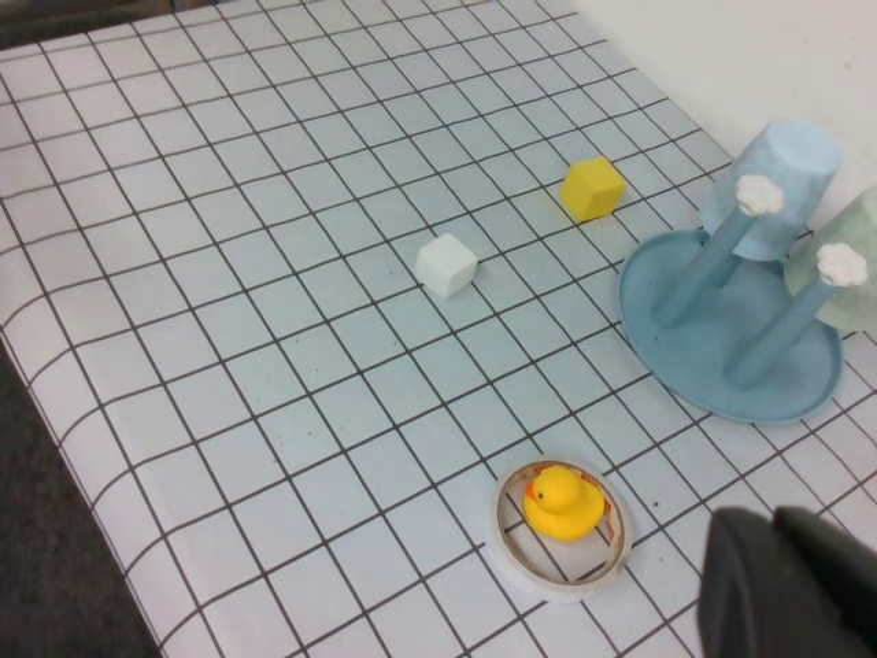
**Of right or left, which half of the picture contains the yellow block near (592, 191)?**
right

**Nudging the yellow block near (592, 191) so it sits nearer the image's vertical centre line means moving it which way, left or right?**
left

